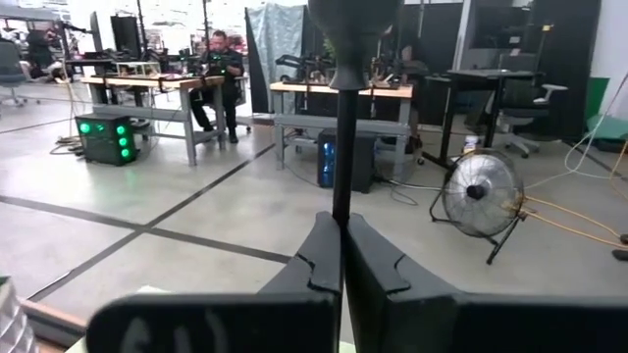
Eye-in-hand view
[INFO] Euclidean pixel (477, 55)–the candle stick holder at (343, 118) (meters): 3.67
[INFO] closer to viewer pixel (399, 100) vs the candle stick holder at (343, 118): candle stick holder at (343, 118)
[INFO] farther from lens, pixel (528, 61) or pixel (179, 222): pixel (528, 61)
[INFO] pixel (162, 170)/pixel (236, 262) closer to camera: pixel (236, 262)
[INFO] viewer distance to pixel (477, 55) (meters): 3.17
